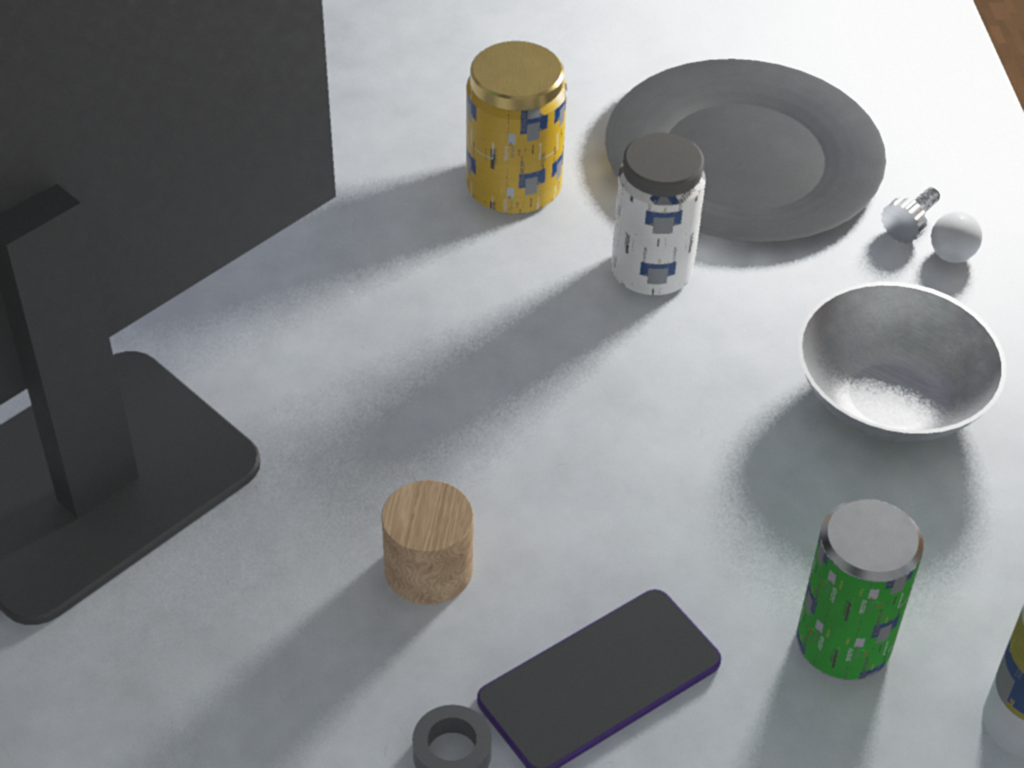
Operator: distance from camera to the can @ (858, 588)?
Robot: 114 cm.
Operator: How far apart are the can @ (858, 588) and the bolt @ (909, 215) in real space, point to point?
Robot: 45 cm.
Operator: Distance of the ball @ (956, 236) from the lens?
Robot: 147 cm.
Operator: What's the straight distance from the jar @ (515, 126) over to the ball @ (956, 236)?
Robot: 37 cm.
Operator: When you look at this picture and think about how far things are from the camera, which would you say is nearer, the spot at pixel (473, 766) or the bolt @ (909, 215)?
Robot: The spot at pixel (473, 766).
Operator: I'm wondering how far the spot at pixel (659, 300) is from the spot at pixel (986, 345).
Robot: 26 cm.
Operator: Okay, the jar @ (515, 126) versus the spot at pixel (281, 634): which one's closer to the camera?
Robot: The spot at pixel (281, 634).
